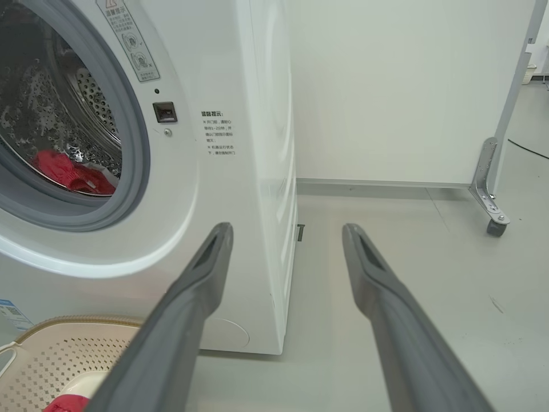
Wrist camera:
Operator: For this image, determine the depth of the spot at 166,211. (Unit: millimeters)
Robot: 352
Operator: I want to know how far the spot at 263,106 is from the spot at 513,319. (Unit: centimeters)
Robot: 64.3
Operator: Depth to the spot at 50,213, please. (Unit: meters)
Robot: 0.392
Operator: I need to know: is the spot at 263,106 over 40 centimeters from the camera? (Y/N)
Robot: N.
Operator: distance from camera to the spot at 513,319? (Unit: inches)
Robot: 21.6
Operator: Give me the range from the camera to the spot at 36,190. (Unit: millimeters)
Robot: 416
